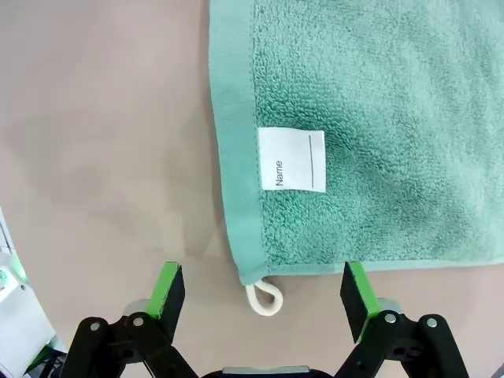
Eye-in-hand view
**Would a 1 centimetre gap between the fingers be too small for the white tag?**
yes

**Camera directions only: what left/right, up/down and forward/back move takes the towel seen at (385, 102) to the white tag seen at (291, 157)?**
4.6 centimetres left, 2.7 centimetres down, 1.0 centimetres forward

